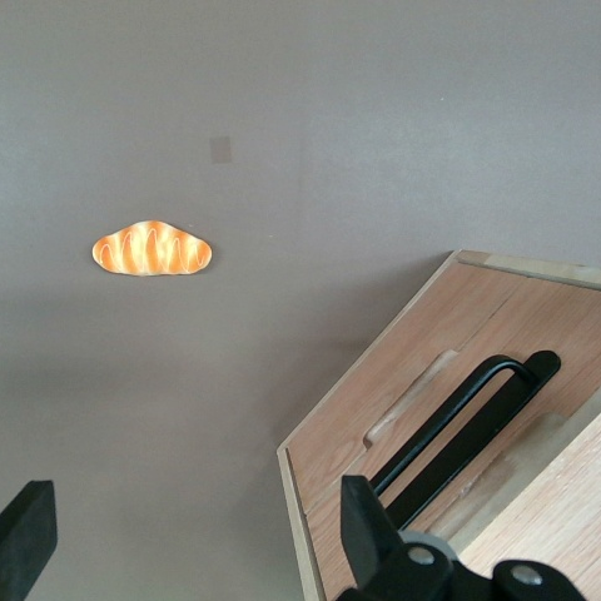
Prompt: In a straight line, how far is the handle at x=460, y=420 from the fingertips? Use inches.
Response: 11.3

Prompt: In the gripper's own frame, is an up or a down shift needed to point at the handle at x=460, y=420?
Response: down

